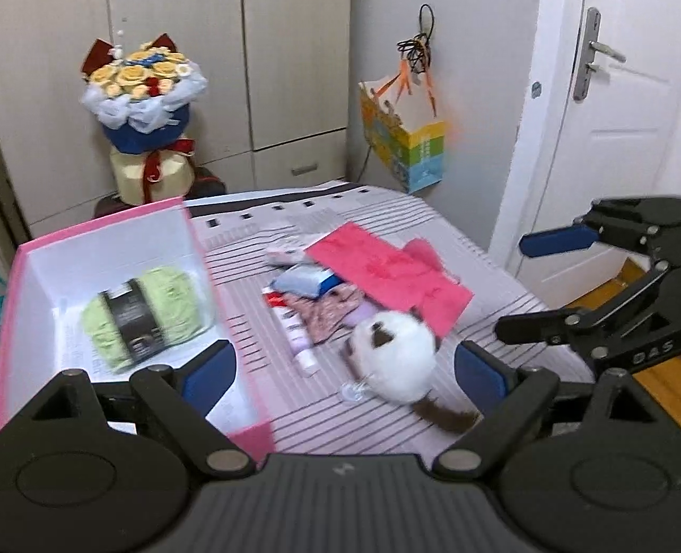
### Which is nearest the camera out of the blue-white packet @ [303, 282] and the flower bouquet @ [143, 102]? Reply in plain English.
Going with the blue-white packet.

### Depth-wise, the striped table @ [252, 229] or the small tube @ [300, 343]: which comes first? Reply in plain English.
It's the small tube.

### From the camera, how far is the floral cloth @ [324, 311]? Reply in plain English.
Close to 15.8 inches.

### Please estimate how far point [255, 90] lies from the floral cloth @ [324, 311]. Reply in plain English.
It comes to 34.0 inches.

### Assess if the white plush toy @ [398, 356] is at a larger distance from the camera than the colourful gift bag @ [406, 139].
No

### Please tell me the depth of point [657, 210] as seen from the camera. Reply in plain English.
It's 7.8 inches away.

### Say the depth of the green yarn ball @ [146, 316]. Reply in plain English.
That's 13.4 inches.

